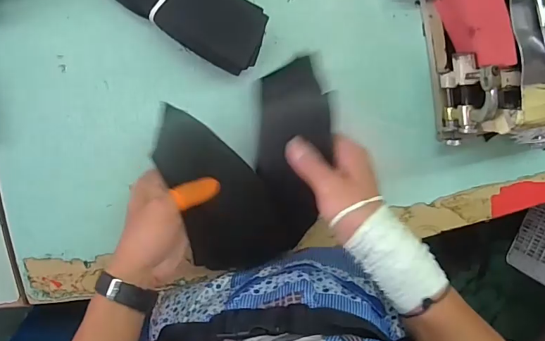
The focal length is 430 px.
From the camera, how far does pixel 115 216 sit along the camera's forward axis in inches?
17.56

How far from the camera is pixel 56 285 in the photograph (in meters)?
0.443

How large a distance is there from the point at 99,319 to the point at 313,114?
26.2cm

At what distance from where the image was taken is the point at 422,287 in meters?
0.343

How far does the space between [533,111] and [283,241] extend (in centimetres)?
29.7

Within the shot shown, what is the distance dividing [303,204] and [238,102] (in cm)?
12.3

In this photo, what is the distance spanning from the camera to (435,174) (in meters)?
0.519

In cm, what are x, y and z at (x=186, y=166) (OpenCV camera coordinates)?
(-8.0, -0.4, 39.4)

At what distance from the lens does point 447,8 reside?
0.463m

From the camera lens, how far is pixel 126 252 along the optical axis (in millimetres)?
356

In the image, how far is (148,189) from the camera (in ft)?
1.230

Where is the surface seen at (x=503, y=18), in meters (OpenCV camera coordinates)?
(0.237, -0.149, 0.371)

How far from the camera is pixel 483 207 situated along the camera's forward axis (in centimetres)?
54.7

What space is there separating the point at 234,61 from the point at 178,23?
0.213 ft

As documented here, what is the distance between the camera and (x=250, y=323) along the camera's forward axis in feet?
1.113

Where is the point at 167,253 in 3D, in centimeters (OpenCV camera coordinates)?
(-9.3, 7.5, 37.5)
